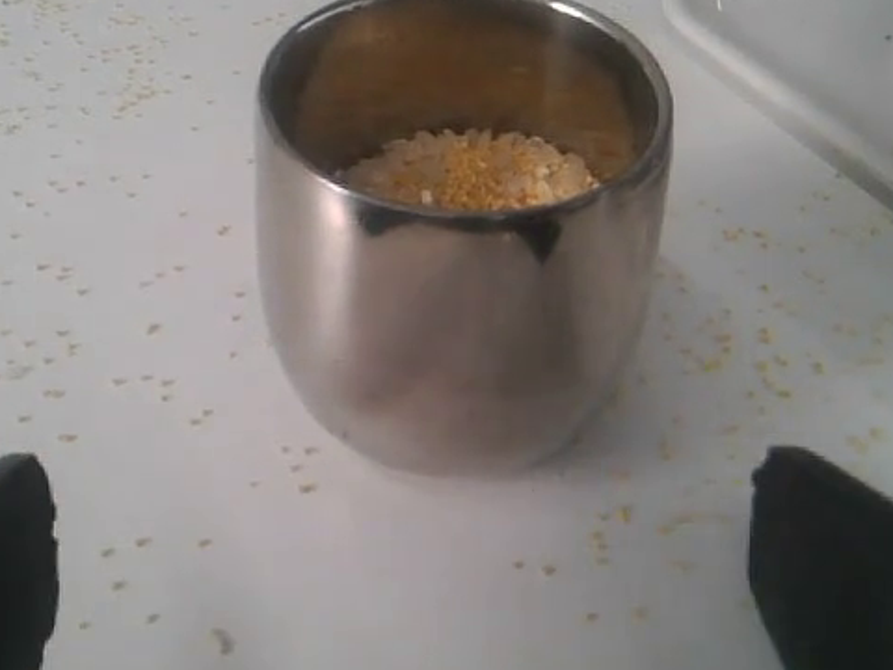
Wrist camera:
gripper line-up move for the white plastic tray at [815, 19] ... Right by 13.9 cm; up by 4.3 cm.
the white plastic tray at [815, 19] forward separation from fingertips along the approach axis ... 21.4 cm.
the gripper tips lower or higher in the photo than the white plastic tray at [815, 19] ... Lower.
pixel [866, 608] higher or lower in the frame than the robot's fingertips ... Lower.
